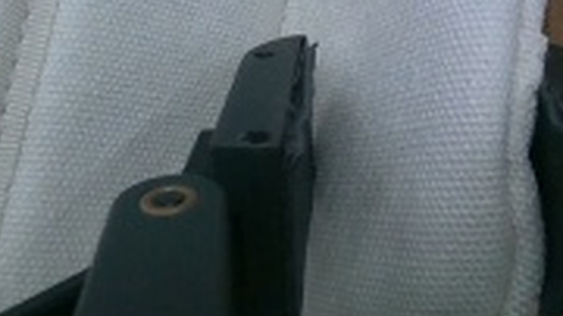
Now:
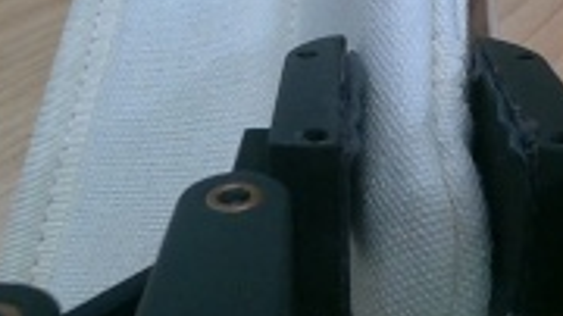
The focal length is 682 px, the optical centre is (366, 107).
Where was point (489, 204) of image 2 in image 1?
on the gripper
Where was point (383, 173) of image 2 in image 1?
moved
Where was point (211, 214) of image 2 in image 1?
on the gripper
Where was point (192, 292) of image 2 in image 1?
on the gripper
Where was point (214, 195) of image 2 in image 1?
on the gripper
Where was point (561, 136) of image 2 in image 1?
on the gripper
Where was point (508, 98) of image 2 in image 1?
on the gripper
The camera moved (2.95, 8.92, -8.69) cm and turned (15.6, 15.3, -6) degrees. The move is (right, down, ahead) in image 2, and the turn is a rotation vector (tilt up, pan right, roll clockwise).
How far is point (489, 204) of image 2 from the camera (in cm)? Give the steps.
Match in image 1: it moves with the camera, so can't triangulate
Depth ~ 9.4 cm
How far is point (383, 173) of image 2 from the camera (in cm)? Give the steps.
Match in image 1: it moved, so can't triangulate
Depth ~ 9.6 cm
